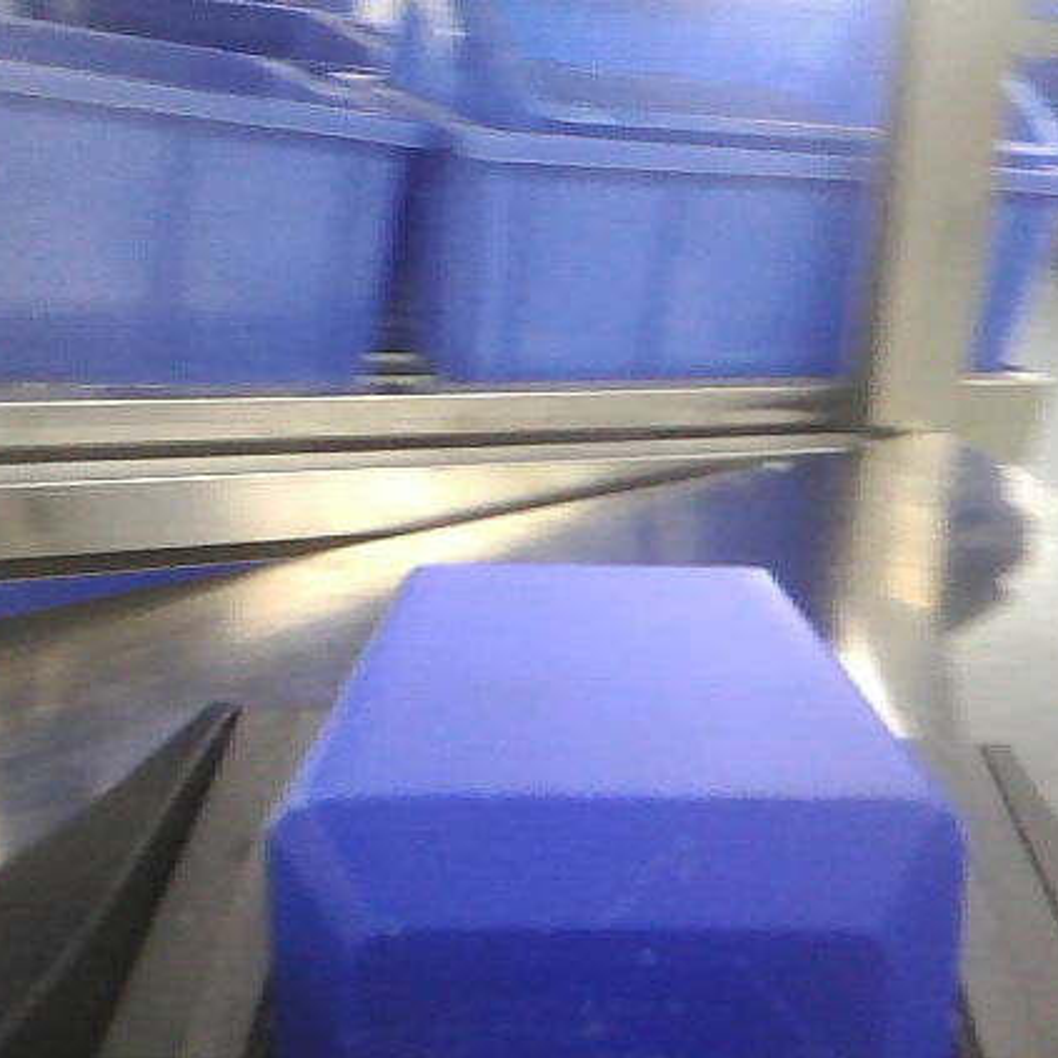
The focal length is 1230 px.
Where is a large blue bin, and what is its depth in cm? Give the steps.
Position in the image: (619, 874)
Edge pixels: (271, 882), (961, 882)
Size in pixels = 961 − 271 = 690 px
True size ≈ 4.2 cm
Distance = focal length × true size / size in pixels = 1230 × 4.2 / 690 = 7.5 cm
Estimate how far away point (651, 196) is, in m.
0.737
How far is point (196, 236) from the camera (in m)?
0.666
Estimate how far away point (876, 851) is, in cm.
7.4
